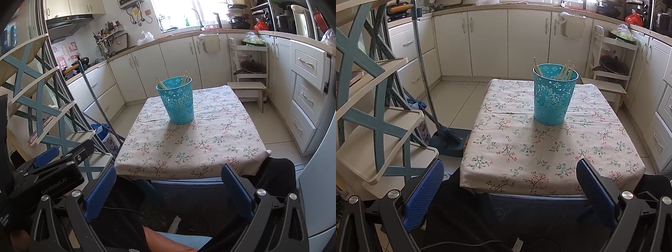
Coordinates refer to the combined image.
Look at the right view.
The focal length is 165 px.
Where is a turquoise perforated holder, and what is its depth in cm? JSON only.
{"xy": [553, 94], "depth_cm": 43.6}
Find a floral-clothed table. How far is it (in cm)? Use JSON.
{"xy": [550, 151], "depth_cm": 42.2}
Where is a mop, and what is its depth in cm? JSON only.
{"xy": [427, 89], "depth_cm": 67.1}
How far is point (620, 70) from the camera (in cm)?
114.6
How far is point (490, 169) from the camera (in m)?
0.367
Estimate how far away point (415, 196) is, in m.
0.068
